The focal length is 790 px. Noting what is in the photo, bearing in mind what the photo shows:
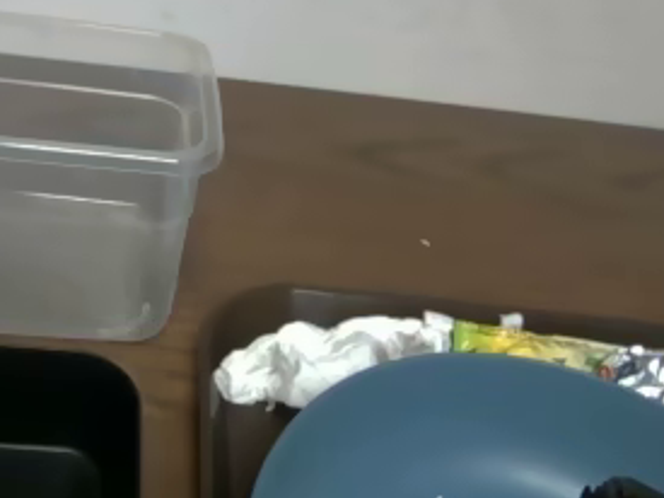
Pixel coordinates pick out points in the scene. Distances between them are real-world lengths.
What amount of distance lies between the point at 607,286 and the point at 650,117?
0.916 ft

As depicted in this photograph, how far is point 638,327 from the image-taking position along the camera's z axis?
42.1 cm

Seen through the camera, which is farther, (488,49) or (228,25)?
(488,49)

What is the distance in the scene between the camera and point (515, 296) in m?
0.445

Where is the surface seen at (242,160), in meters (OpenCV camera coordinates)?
(-0.059, -0.057, 0.503)

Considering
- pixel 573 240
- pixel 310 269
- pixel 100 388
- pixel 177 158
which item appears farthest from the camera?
pixel 573 240

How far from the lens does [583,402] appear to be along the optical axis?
11.89 inches

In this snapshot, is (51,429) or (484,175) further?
(484,175)

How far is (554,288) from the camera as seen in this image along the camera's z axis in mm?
459

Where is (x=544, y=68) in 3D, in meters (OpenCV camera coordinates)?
(0.164, -0.142, 0.654)

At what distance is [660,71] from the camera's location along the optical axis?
2.214 ft

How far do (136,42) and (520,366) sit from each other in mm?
235

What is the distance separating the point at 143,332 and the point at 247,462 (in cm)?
8.0

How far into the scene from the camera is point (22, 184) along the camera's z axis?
28.4 cm

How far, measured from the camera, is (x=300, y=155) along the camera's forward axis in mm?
526

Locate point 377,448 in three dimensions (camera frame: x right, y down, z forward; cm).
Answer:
(1.5, 7.2, 29.2)

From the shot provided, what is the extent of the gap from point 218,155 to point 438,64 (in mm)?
375

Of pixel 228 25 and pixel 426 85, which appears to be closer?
pixel 228 25

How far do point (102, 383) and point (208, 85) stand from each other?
0.150m

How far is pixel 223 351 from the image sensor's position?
34.6 centimetres

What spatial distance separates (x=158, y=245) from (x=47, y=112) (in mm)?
123

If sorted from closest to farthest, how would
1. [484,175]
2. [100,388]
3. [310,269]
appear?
[100,388] → [310,269] → [484,175]

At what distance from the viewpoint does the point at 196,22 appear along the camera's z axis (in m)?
0.580
